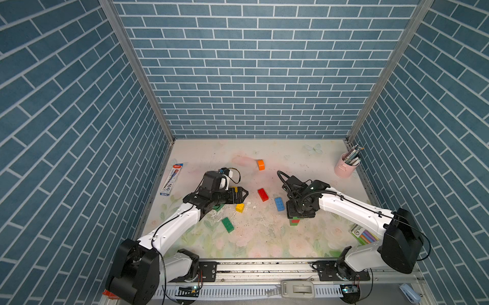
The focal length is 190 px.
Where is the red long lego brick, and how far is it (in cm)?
(262, 194), 96.2 cm
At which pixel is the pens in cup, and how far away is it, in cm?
(352, 157), 98.6 cm
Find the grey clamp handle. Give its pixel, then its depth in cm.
(295, 289), 69.5 cm
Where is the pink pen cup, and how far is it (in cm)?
(342, 169), 99.8 cm
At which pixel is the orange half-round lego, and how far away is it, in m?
(260, 165), 1.073 m
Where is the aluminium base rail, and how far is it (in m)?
(223, 281), 0.734 m
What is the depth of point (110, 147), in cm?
73.6
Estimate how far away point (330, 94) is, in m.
1.026
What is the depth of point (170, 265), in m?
0.536
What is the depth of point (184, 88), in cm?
99.6
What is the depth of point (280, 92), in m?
1.006
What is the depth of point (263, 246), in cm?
81.9
